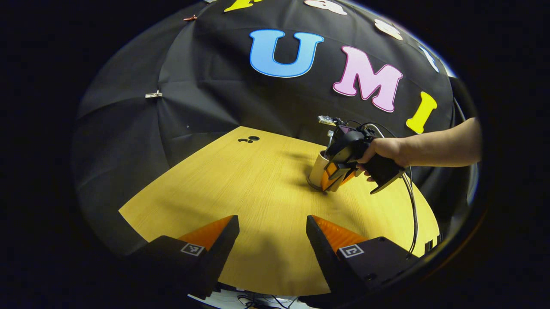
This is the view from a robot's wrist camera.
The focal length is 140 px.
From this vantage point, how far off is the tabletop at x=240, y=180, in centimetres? Looks like 35.8 centimetres.
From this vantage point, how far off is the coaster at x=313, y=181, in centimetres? Looks like 39.7 centimetres.
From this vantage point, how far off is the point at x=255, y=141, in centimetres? Looks like 59.6 centimetres.
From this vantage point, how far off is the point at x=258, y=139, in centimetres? Looks like 62.1 centimetres.
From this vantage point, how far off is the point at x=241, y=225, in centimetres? Looks like 23.3 centimetres.
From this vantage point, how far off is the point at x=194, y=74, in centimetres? Looks like 49.8 centimetres.
